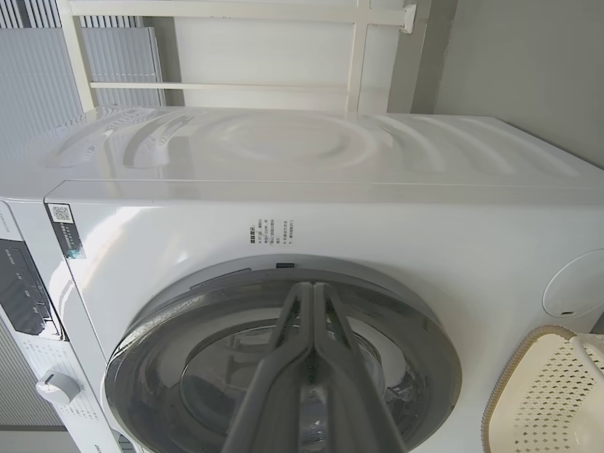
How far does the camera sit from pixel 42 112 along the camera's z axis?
1069 millimetres

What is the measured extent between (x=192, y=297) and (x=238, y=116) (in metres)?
0.356

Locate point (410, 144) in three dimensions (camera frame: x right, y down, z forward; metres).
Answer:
(0.156, -0.116, 0.501)

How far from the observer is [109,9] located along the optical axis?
2.991ft

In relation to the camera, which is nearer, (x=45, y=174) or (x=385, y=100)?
(x=45, y=174)

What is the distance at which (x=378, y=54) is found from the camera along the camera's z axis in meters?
1.052

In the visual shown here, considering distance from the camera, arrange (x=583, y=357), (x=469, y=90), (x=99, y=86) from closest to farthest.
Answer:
(x=583, y=357), (x=469, y=90), (x=99, y=86)

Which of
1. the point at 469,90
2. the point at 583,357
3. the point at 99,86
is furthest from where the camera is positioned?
the point at 99,86

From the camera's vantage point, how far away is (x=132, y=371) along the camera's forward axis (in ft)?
1.290

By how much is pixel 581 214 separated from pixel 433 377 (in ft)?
0.798

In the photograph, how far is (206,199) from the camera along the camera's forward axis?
349 millimetres

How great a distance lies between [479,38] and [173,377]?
2.931 ft

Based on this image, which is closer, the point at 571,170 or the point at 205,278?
the point at 205,278

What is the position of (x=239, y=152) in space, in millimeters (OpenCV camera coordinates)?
(-77, -94, 452)

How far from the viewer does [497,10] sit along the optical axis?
0.712 meters

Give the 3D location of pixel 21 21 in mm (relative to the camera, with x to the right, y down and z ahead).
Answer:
(-775, -569, 956)

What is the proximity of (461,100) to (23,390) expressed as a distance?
2.136m

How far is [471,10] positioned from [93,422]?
1.106 m

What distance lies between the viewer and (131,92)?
1059 millimetres

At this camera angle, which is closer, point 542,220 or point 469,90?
point 542,220

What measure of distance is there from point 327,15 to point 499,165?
2.443ft

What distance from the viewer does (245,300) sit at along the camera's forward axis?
1.153ft

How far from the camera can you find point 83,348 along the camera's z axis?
43.8 cm
